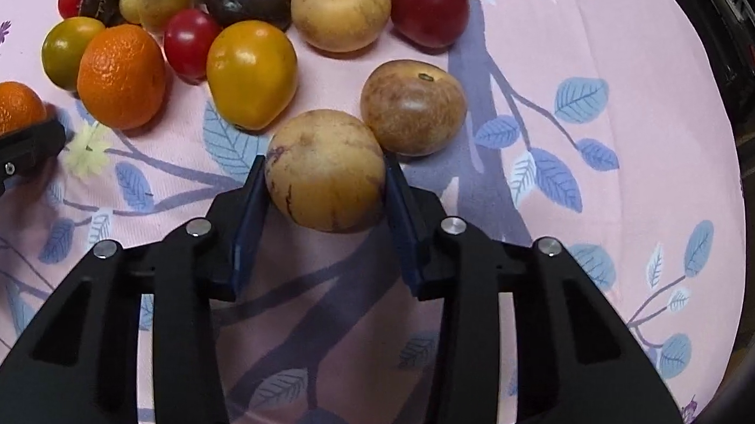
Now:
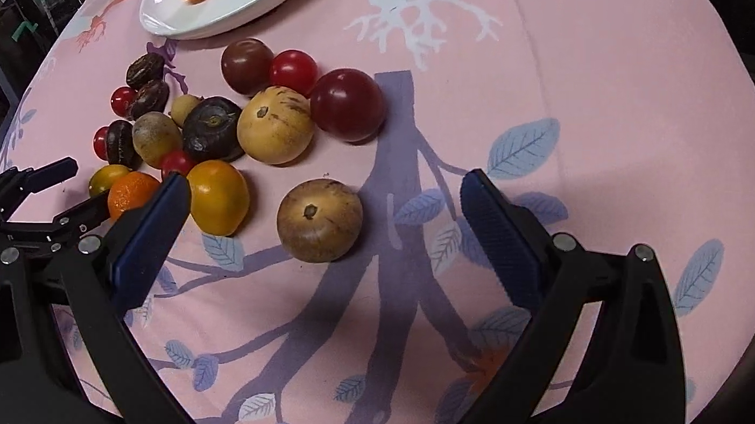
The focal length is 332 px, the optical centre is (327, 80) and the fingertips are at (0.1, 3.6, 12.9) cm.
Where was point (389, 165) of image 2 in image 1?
[464, 81]
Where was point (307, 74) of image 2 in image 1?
out of view
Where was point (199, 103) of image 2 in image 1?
out of view
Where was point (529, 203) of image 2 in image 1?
[589, 149]
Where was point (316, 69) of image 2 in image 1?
out of view
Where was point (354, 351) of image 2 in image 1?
[427, 297]
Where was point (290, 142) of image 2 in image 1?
[371, 23]
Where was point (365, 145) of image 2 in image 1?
[436, 56]
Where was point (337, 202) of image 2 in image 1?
[450, 82]
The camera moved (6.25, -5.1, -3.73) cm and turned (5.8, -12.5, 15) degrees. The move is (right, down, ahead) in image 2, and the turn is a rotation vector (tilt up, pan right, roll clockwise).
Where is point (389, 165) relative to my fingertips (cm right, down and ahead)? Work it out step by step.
In image 1: (464, 81)
Lens distortion: small
Corrected for the turn = (464, 81) rotated by (-5.8, 12.5, -15) degrees = (557, 66)
Disparity in x = 557 - 389 = 168 px
Pixels from centre = 557 - 327 = 230 px
Depth = (focal length · move right - pixels from centre · move ahead) / disparity = (332 · 6.25 - 230 · (-3.73)) / 168 = (2075 - (-857.9)) / 168 = 2932.9 / 168 = 17.5 cm
Right of the camera ≈ 3.4 cm
Down from the camera ≈ 4.6 cm
Offset = (right, down, depth) - fingertips = (3.4, 4.6, 17.5) - (0.1, 3.6, 12.9) = (3.3, 1.0, 4.6) cm
Is that point where the fingertips would close? no
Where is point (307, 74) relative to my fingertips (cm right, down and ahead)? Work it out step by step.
In image 1: out of view, so can't triangulate
Estimated depth ≈ 20.4 cm
Right of the camera = (x - centre x) · depth / focal length = (307 - 327) · 20.4 / 332 = -1.2 cm
Down from the camera = (y - centre y) · depth / focal length = (74 - 80) · 20.4 / 332 = -0.4 cm
Offset = (right, down, depth) - fingertips = (-1.2, -0.4, 20.4) - (0.1, 3.6, 12.9) = (-1.3, -4.0, 7.5) cm
Is that point where the fingertips would close? no
